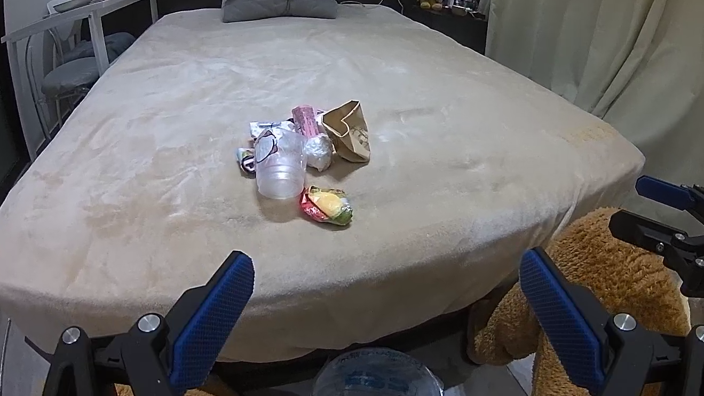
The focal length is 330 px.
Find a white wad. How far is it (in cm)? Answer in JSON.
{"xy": [318, 147], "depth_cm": 45.9}
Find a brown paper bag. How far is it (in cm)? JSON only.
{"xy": [348, 130], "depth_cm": 46.9}
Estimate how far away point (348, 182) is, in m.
0.466
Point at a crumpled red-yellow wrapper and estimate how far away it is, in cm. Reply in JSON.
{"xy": [327, 206], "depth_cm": 41.1}
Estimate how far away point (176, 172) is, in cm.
40.8
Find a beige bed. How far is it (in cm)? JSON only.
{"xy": [441, 106], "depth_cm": 73.6}
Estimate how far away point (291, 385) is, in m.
0.597
